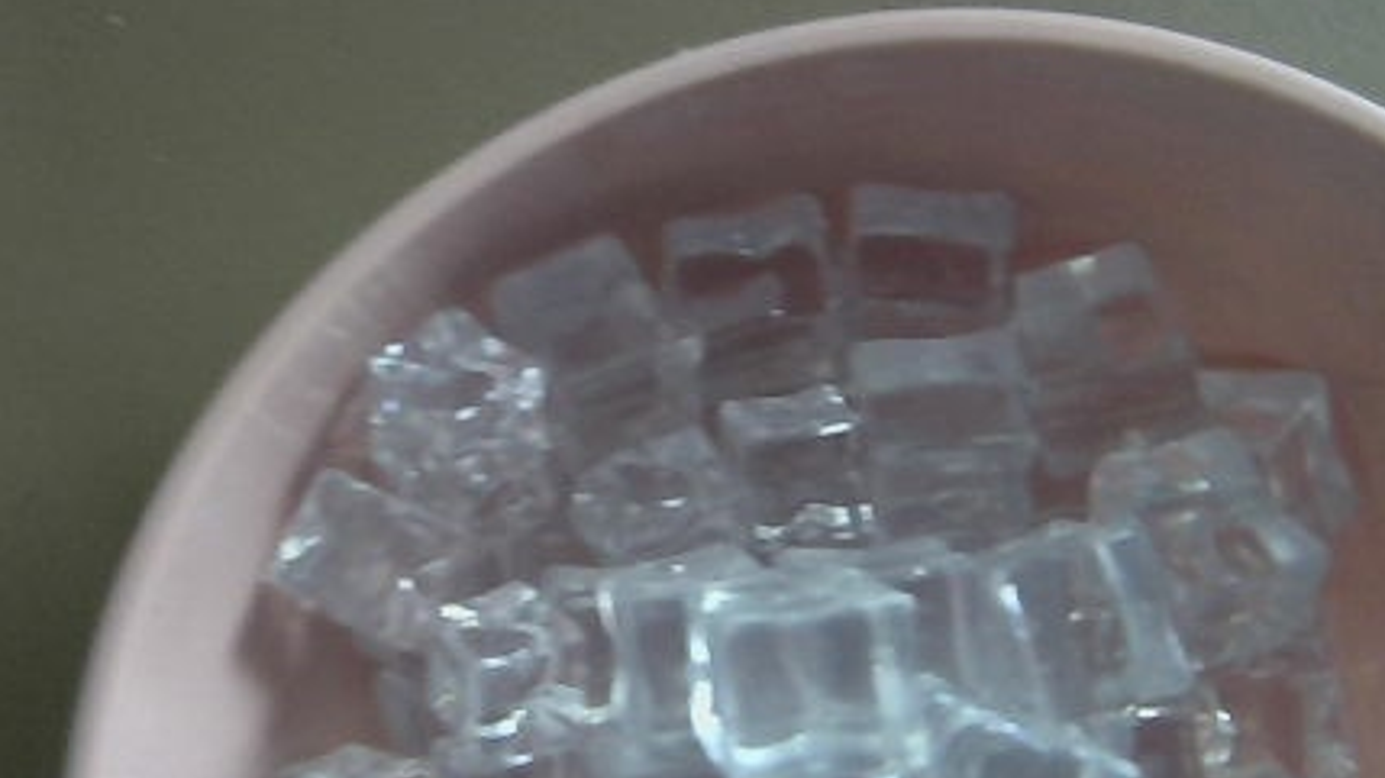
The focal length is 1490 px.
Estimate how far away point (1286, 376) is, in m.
0.211
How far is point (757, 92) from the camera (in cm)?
17.0
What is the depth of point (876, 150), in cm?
19.8
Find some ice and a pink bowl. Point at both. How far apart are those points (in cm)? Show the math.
Ice: at (928, 263), depth ≈ 21.2 cm
Pink bowl: at (1325, 237), depth ≈ 18.5 cm
Difference across the image ≈ 4.1 cm
Depth difference = 21.2 - 18.5 = 2.7 cm
Straight-line distance = √(difference across the image² + depth difference²) = √(4.1² + 2.7²) = 4.9 cm
